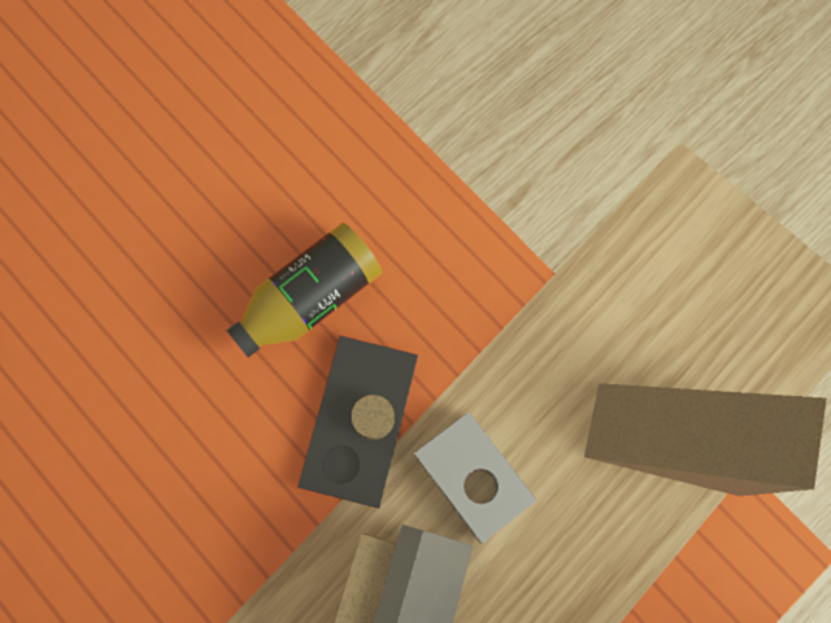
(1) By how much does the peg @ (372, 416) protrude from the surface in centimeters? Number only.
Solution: 1.8
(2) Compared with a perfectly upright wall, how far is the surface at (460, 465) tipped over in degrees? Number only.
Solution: 90
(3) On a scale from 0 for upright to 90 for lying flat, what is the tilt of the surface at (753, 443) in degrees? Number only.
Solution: 44
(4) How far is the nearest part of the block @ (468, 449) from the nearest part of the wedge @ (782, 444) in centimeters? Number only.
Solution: 5.8
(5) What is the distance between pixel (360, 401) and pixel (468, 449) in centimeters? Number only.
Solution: 9.7
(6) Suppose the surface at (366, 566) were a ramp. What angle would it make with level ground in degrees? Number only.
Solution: 0
